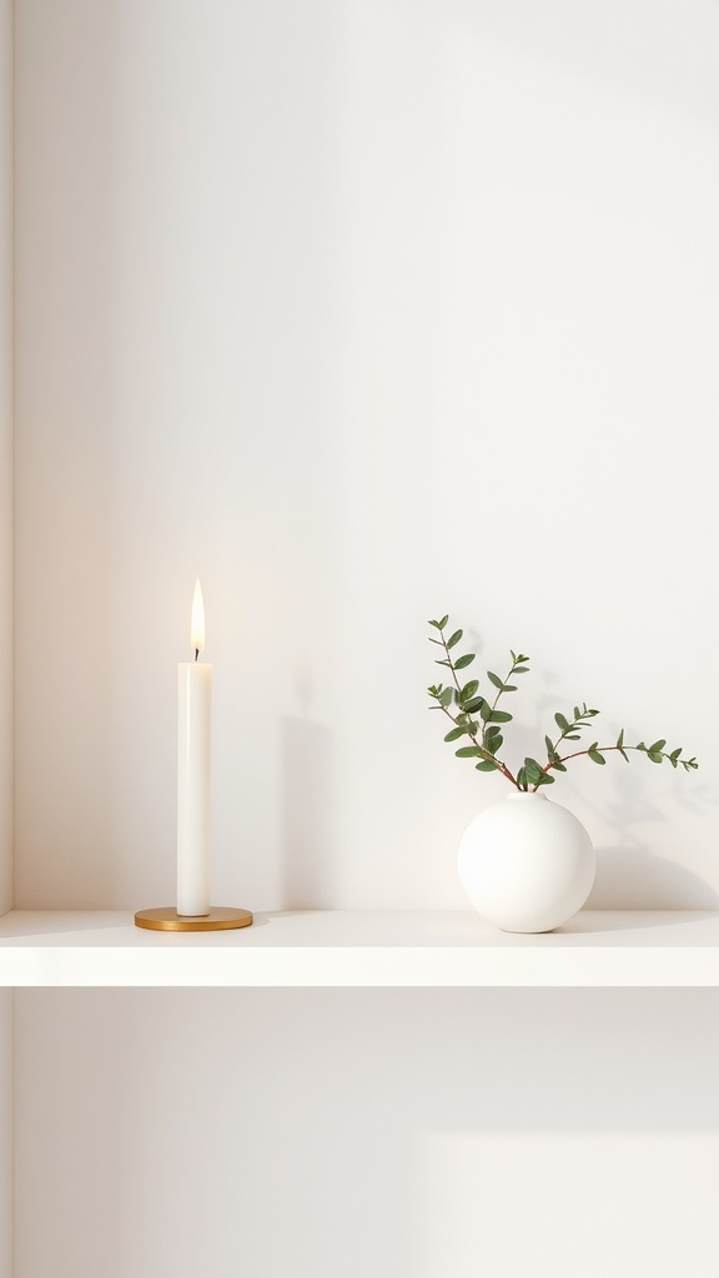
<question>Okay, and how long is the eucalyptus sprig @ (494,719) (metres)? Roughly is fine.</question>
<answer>It's 0.19 m long.</answer>
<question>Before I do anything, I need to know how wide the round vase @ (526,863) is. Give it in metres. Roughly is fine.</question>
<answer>Somewhere near 0.09 m.</answer>
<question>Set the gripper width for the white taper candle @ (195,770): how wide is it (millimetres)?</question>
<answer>19 mm, roughly.</answer>
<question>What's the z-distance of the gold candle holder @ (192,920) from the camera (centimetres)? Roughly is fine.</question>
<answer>The camera is 125 cm from the gold candle holder @ (192,920).</answer>
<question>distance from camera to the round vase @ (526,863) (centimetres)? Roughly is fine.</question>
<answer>124 cm from the camera.</answer>
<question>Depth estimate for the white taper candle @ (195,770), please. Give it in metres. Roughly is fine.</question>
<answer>Estimated at 1.26 m.</answer>
